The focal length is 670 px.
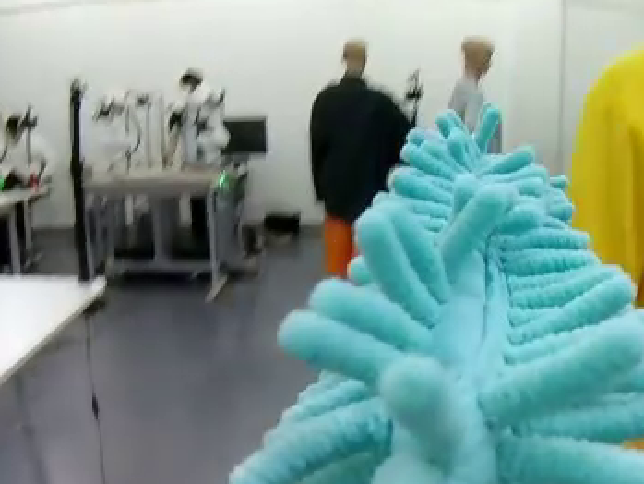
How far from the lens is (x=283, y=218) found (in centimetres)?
622.0

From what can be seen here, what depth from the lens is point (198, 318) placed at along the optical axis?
417.0 centimetres

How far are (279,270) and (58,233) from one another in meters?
2.44

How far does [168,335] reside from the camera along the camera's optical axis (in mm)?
3916

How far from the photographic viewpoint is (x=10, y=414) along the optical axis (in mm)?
2858

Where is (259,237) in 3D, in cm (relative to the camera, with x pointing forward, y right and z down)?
(599.0, -56.7, -4.2)

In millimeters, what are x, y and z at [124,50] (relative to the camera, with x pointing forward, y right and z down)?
(5967, -1896, -1776)

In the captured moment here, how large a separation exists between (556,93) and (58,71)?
15.490 ft

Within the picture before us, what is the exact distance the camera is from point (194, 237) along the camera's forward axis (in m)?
5.18

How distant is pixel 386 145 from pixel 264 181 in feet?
9.43

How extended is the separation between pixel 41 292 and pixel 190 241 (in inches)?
138.14

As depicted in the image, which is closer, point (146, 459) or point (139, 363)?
point (146, 459)

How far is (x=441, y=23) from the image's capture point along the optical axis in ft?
18.42

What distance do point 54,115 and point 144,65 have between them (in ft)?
3.50

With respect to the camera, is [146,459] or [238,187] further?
[238,187]

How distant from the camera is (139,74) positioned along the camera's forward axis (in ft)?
19.70

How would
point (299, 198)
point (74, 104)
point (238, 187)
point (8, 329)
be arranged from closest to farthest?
point (8, 329) → point (74, 104) → point (238, 187) → point (299, 198)

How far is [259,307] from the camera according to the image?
4.38 meters

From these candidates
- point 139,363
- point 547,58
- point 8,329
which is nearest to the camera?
point 8,329

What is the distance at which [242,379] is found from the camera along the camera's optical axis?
10.784ft

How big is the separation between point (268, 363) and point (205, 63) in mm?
3405

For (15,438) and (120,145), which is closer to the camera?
(15,438)

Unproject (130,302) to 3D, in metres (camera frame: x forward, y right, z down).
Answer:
(4.538, -1.347, 0.409)
